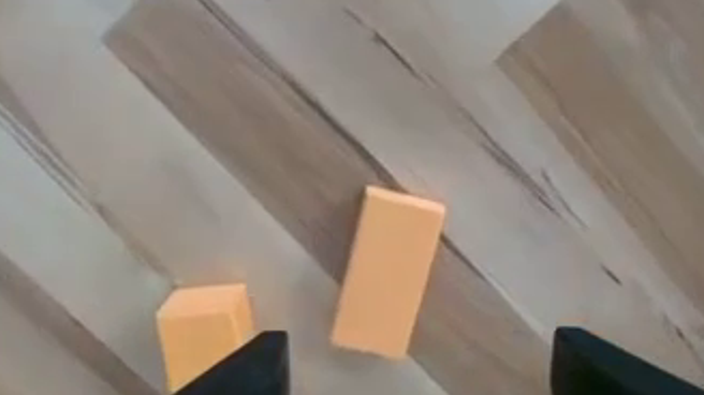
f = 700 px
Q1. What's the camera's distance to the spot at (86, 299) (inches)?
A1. Looks like 10.9 in.

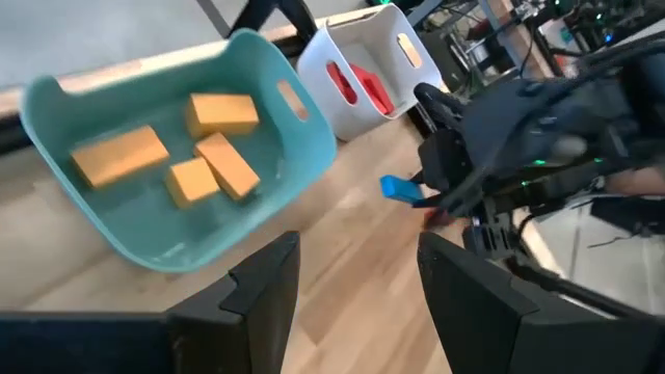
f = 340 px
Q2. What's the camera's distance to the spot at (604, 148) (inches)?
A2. Looks like 8.7 in.

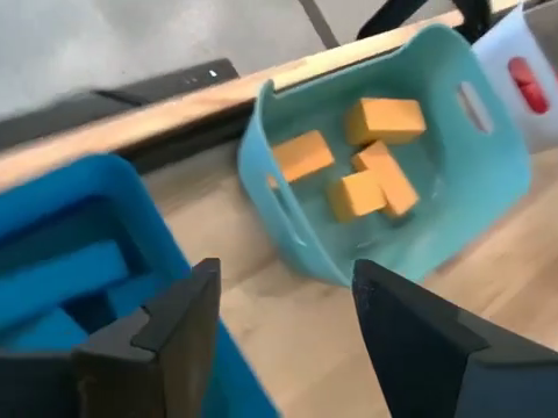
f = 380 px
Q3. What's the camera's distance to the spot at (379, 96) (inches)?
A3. Looks like 13.4 in.

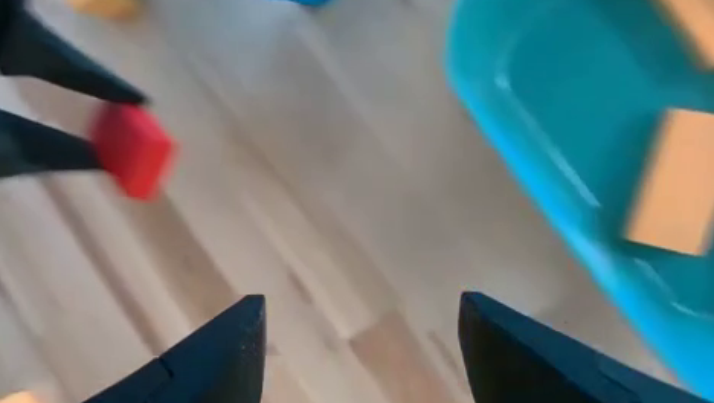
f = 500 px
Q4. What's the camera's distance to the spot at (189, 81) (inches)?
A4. Looks like 12.3 in.

